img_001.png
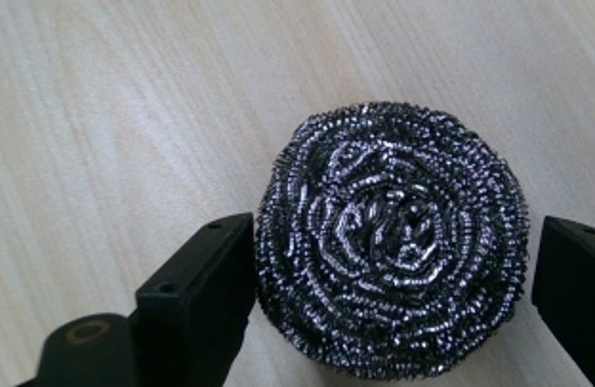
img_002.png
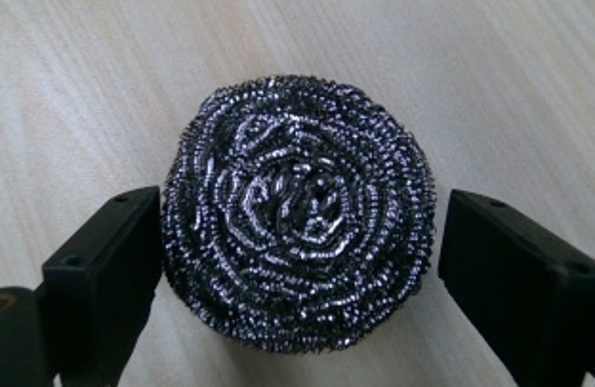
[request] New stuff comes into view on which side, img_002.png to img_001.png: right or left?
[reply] left
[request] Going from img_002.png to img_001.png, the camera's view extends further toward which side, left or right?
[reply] left
